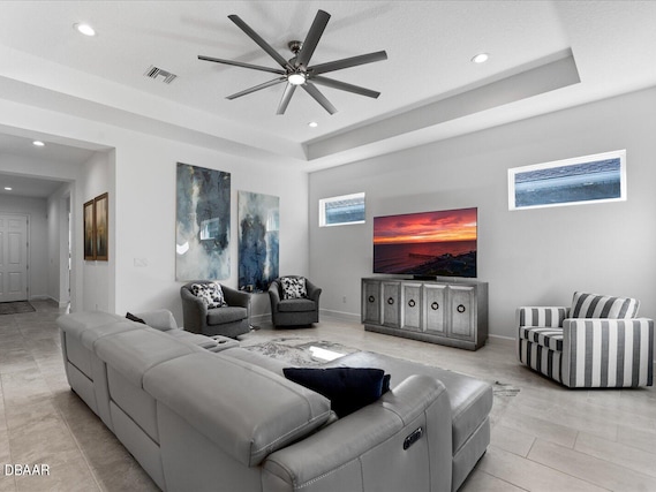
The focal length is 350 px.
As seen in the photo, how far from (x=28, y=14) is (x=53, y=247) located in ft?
25.1

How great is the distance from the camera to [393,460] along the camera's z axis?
118 cm

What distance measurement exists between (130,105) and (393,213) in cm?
395

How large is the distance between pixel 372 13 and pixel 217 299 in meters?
3.99

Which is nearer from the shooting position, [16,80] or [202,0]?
[202,0]

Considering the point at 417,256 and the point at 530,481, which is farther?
the point at 417,256

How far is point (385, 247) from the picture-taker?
5556mm

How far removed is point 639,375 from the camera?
9.87 ft

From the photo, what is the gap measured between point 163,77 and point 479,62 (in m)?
3.40

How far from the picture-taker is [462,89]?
4.22 m

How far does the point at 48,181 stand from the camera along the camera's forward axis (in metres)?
7.25

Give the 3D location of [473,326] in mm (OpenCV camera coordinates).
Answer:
(1791, 994, 4284)

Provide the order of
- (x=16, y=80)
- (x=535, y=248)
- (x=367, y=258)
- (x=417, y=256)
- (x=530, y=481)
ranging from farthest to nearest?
1. (x=367, y=258)
2. (x=417, y=256)
3. (x=535, y=248)
4. (x=16, y=80)
5. (x=530, y=481)

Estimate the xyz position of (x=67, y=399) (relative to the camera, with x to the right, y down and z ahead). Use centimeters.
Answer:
(-214, 126, 286)

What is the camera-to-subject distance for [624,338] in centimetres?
300

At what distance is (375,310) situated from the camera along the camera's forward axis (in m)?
5.33

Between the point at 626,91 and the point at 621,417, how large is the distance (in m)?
3.26

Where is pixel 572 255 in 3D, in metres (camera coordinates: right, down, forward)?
(2.86, 0.11, 4.07)

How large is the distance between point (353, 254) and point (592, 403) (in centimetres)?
402

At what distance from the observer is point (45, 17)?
2.87 m

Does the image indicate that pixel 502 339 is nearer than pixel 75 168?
Yes

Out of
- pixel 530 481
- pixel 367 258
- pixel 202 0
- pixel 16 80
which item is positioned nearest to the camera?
pixel 530 481

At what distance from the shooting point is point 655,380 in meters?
3.26
